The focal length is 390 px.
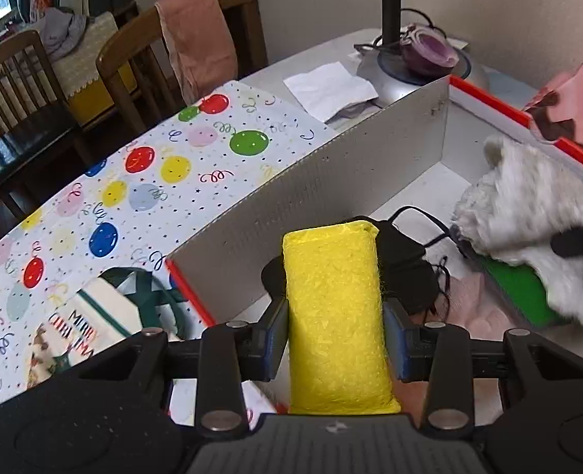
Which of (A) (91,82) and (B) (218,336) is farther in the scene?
(A) (91,82)

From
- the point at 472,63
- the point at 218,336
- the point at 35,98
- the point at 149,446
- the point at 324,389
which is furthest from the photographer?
the point at 35,98

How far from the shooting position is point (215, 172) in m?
0.415

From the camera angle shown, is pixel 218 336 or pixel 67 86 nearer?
pixel 218 336

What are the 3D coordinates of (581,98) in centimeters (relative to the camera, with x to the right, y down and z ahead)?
(34.1, -16.1, 34.2)

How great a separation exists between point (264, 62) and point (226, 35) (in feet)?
0.574

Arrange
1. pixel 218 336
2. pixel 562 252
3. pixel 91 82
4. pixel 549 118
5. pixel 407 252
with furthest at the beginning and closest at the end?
pixel 91 82
pixel 549 118
pixel 407 252
pixel 562 252
pixel 218 336

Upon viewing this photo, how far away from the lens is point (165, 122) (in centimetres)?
48.9

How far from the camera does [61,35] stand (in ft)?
4.128

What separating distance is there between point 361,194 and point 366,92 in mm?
177

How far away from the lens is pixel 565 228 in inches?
6.83

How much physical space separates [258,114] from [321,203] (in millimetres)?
224

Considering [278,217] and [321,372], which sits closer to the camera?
[321,372]

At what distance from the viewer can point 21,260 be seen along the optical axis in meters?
0.390

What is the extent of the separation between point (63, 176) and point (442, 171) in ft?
5.544

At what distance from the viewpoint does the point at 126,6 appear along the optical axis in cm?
145.4

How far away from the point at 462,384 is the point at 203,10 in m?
0.943

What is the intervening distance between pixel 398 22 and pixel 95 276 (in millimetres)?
460

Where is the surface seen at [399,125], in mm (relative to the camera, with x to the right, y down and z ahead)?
(86, -89, 293)

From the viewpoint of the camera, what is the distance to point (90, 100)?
1.497 m

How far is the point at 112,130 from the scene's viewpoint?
1.689 m

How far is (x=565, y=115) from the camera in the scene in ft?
1.131

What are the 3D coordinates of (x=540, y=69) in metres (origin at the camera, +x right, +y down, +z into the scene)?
(0.361, -0.245, 0.444)
